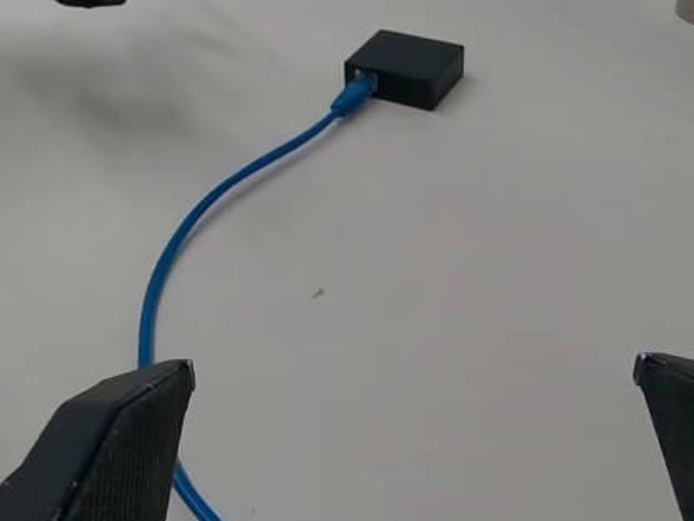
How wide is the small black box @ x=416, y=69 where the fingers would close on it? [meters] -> 0.06 meters
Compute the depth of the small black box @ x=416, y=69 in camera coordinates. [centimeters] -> 35 centimeters
